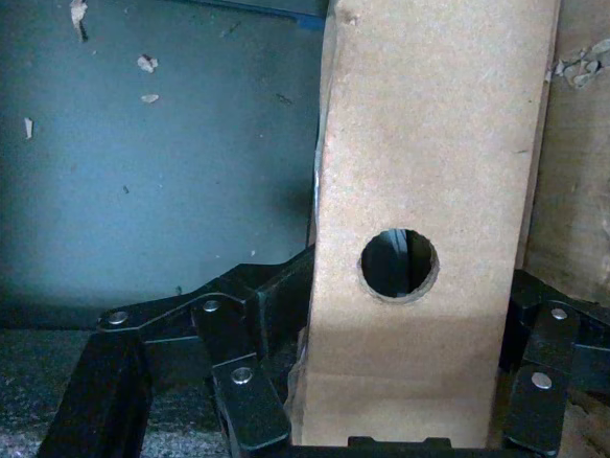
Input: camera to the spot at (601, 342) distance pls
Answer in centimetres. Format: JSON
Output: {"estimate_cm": 10.0}
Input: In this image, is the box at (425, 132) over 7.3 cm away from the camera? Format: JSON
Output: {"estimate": true}
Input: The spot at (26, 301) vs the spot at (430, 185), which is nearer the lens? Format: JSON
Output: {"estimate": "spot at (430, 185)"}
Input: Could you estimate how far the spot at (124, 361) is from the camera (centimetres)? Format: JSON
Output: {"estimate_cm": 9.6}
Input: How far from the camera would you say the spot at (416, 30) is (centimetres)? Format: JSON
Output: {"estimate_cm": 10.8}
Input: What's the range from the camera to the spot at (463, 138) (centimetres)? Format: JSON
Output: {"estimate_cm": 11.0}
